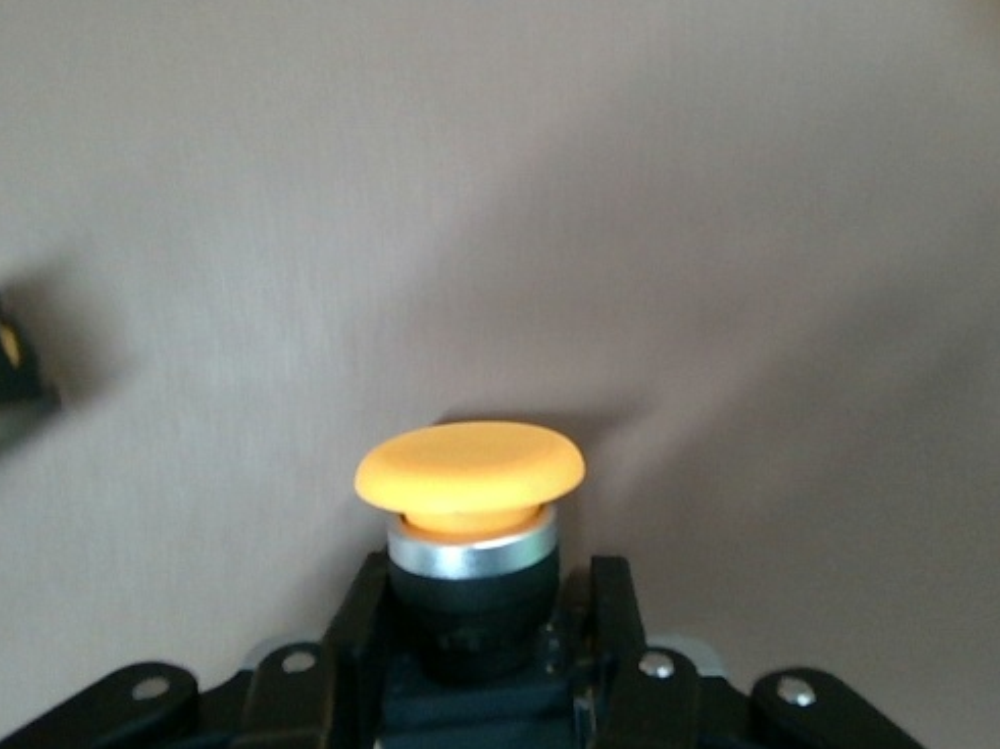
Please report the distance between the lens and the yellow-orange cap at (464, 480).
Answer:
Estimated at 12.1 cm.
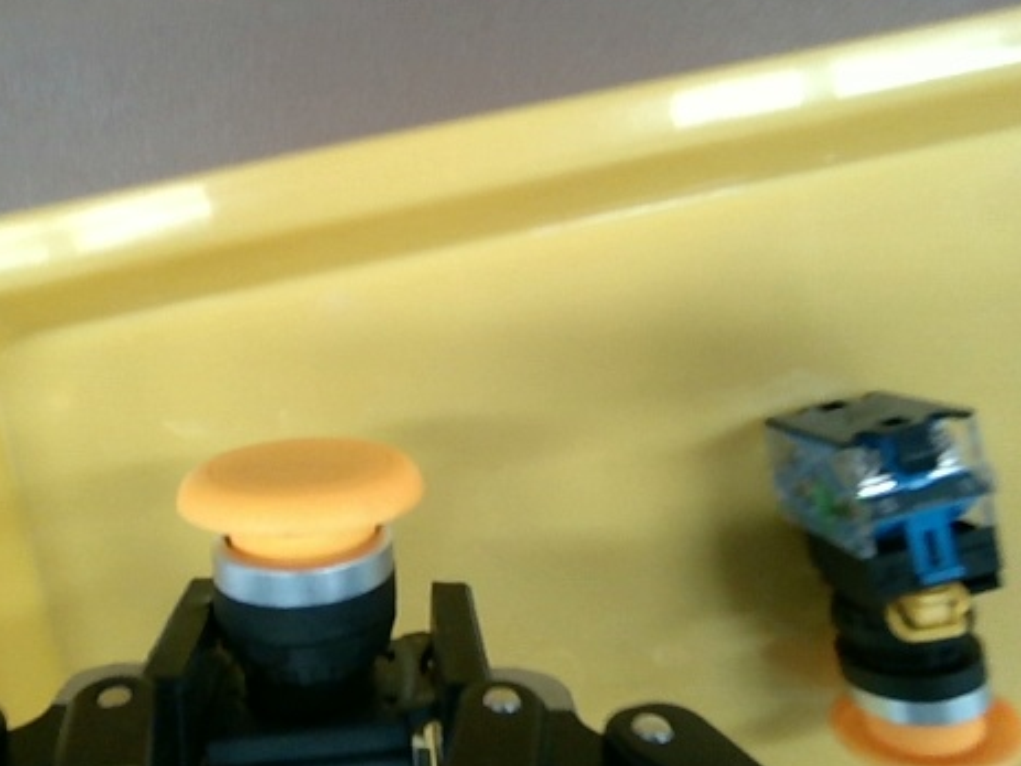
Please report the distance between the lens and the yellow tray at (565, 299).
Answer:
Estimated at 20.1 cm.
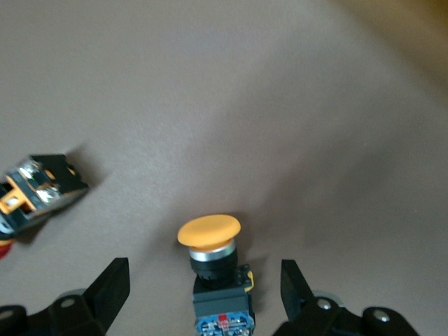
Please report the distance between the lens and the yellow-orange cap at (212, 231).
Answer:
Estimated at 15.2 cm.
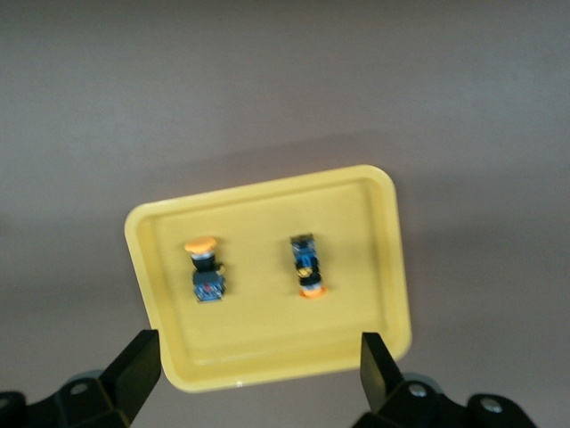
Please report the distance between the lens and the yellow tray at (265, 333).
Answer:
Estimated at 48.1 cm.
